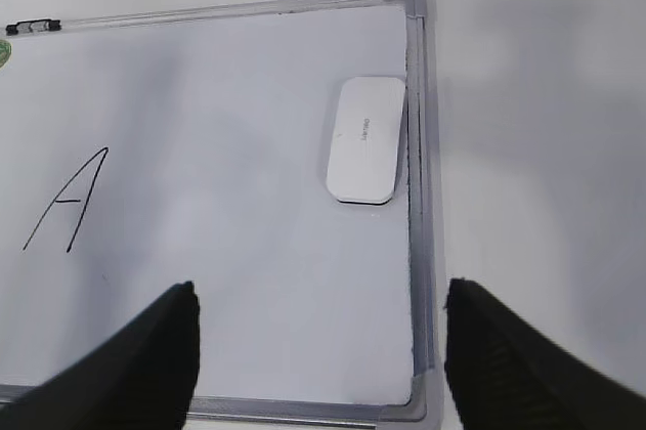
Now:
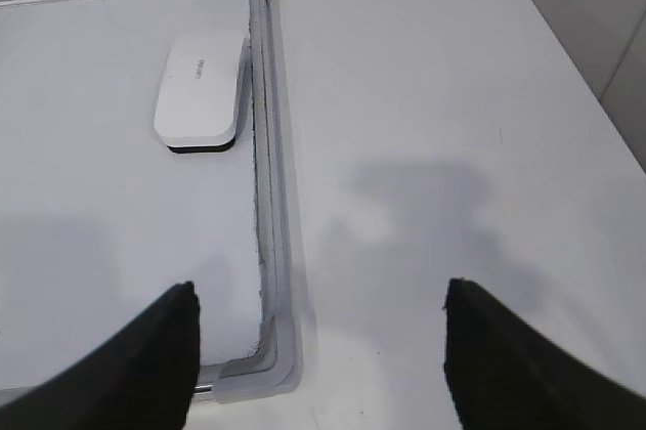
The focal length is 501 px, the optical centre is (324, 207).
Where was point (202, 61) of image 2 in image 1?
[367, 121]
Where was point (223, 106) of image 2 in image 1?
[386, 171]
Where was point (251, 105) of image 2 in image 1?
[406, 156]
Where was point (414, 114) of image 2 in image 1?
[563, 178]
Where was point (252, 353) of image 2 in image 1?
[405, 402]
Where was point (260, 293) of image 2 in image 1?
[412, 350]
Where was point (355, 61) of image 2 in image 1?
[509, 109]
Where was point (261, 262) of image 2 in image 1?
[413, 322]
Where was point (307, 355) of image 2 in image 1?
[447, 409]
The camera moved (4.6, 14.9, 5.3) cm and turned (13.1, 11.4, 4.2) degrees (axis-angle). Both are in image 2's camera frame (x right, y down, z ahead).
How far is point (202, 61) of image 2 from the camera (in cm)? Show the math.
In image 1: (367, 121)
Lens distortion: small
Corrected for the turn = (367, 121) rotated by (-13.1, -11.4, -4.2) degrees = (265, 237)
Parallax in y = 237 − 61 = 176 px
Pixels from centre = 237 − 207 = 30 px
Depth = (focal length × move down − pixels from centre × move ahead) / parallax = (501 × 14.9 − 30 × 5.3) / 176 = (7464.9 − 159) / 176 = 7305.9 / 176 = 41.5 cm
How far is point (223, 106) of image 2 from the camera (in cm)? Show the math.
In image 1: (386, 171)
Lens distortion: small
Corrected for the turn = (386, 171) rotated by (-13.1, -11.4, -4.2) degrees = (287, 286)
Parallax in y = 286 − 106 = 180 px
Pixels from centre = 286 − 207 = 79 px
Depth = (focal length × move down − pixels from centre × move ahead) / parallax = (501 × 14.9 − 79 × 5.3) / 180 = (7464.9 − 418.7) / 180 = 7046.2 / 180 = 39.1 cm
